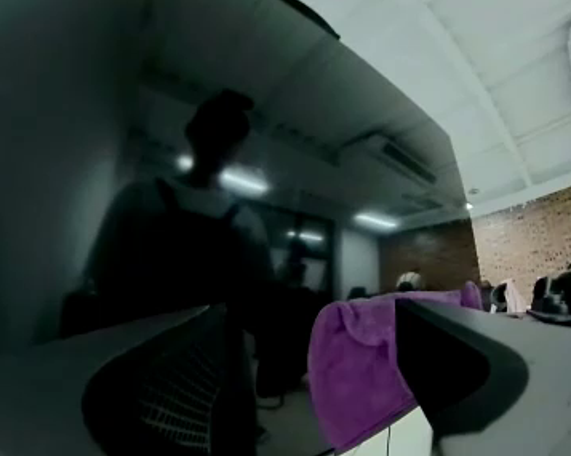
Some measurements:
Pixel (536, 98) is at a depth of 59.7 in.
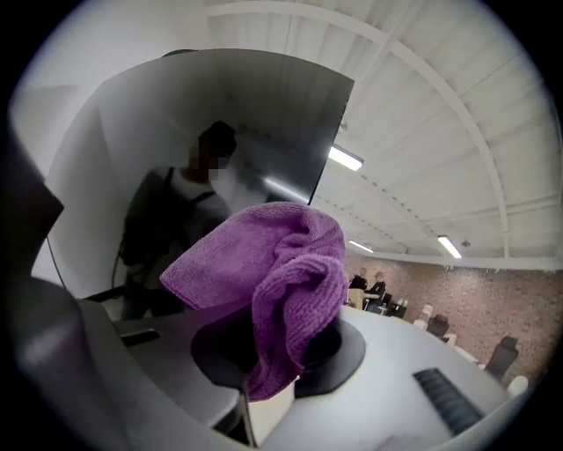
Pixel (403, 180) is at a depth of 64.0 in.
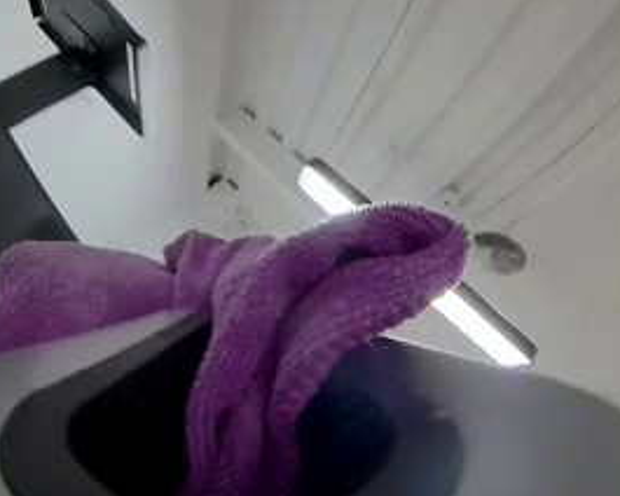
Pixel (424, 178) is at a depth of 66.8 in.
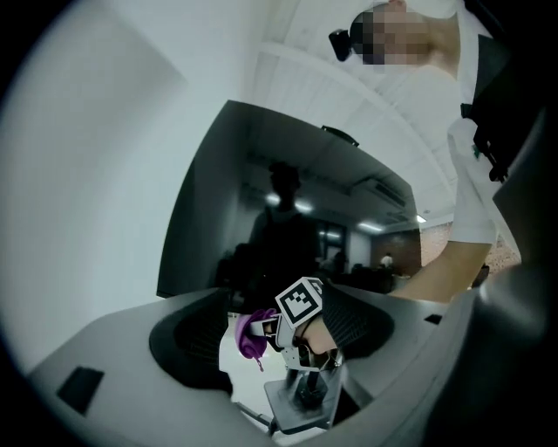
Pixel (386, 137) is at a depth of 55.9 in.
